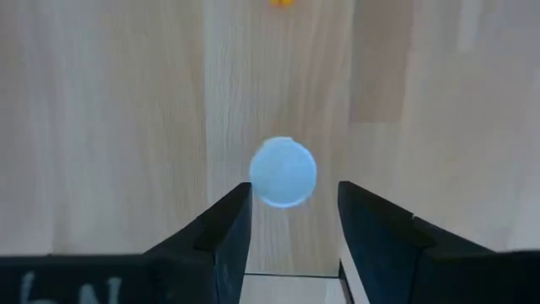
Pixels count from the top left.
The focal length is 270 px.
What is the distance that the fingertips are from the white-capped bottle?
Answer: 1.2 cm
